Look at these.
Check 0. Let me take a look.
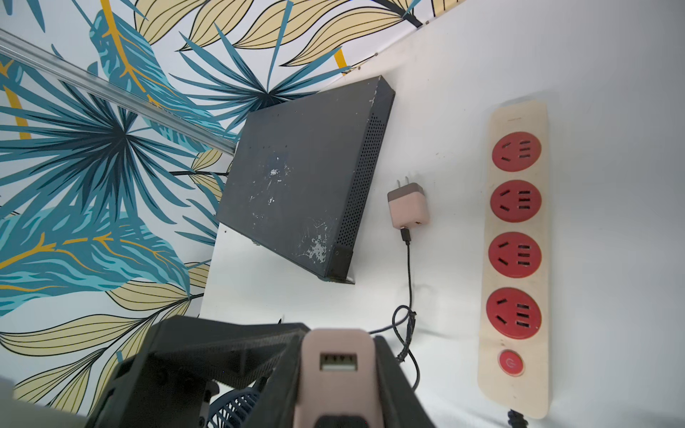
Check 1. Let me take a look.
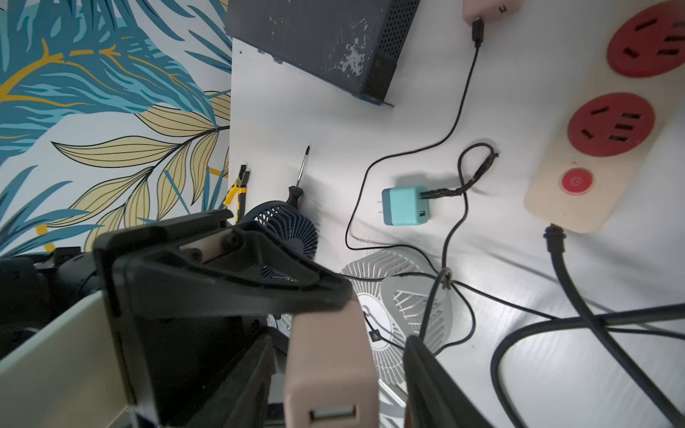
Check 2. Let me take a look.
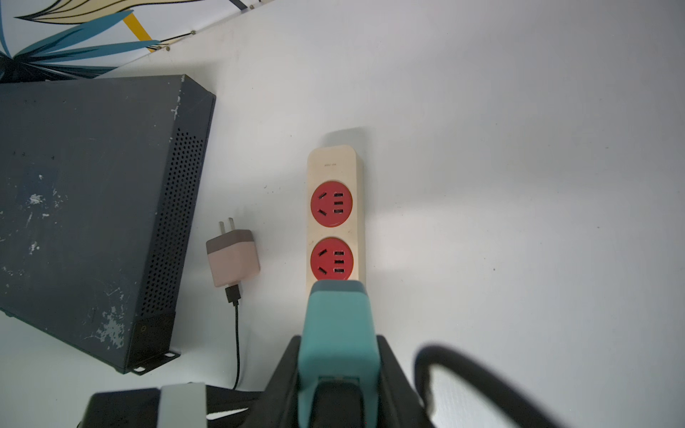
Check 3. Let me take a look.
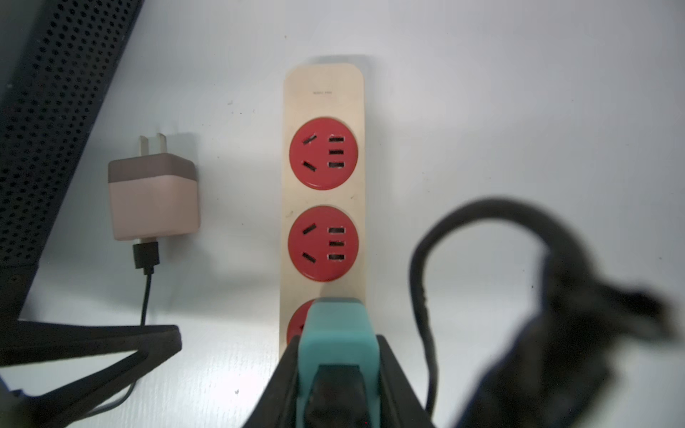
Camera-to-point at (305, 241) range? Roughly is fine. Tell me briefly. About 13 cm from the camera.
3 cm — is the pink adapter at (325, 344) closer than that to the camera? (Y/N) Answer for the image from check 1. N
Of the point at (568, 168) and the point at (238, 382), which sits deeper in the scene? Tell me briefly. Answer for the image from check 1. The point at (568, 168) is more distant.
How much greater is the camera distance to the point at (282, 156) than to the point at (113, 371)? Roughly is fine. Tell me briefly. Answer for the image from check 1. The point at (282, 156) sits 39 cm further back.
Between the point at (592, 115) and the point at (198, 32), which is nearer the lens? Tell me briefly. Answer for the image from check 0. The point at (592, 115) is the nearer one.
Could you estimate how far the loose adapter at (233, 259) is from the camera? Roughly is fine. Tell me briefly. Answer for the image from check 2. 23 cm or so.
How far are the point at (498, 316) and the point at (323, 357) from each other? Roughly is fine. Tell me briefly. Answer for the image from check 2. Around 18 cm, point to point.
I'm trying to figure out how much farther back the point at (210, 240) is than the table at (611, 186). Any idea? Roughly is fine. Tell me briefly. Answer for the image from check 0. My estimate is 57 cm.
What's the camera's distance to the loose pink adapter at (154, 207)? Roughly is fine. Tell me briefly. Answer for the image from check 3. Approximately 14 cm.
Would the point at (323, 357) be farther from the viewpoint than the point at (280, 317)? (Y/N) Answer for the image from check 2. N
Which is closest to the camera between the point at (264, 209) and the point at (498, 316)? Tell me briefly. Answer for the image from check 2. The point at (498, 316) is closer to the camera.
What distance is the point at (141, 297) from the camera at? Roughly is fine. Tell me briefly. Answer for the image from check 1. It's 9 cm away.
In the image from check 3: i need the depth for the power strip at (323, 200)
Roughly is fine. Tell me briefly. That's 13 cm.
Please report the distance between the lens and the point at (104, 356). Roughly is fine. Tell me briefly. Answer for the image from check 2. The camera is 24 cm from the point at (104, 356).
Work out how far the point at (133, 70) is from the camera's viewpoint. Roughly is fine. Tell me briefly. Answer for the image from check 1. The camera is 55 cm from the point at (133, 70).
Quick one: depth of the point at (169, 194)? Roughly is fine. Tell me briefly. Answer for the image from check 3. 14 cm, roughly.
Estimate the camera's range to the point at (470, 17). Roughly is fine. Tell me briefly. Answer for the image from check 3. Estimated at 16 cm.
